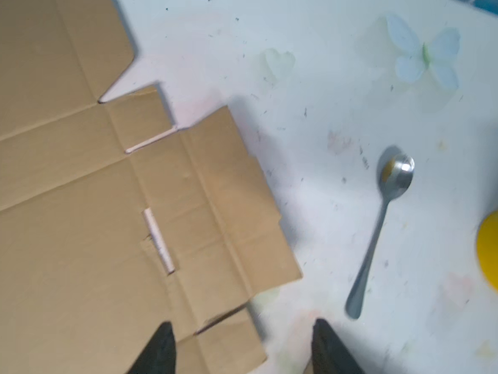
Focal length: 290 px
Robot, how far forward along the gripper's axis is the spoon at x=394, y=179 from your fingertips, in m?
0.203 metres

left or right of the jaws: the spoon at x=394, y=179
right

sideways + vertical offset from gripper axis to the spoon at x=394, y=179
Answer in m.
right by 0.167 metres, down by 0.056 metres

